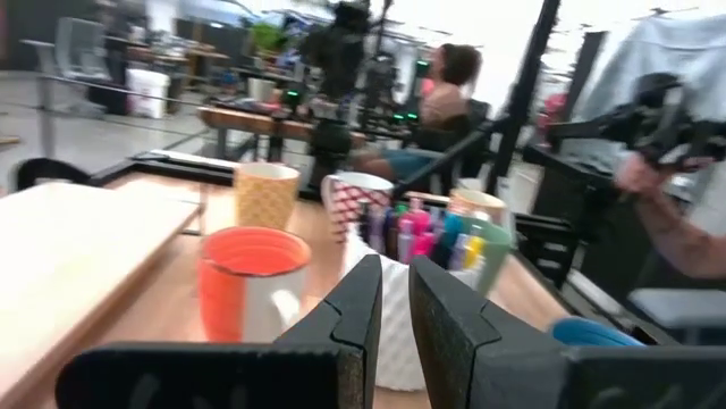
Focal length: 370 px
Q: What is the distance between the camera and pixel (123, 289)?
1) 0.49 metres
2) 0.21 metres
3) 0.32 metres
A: 3) 0.32 metres
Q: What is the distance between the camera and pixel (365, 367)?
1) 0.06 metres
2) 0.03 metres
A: 1) 0.06 metres
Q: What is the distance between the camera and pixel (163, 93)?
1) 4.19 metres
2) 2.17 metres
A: 1) 4.19 metres
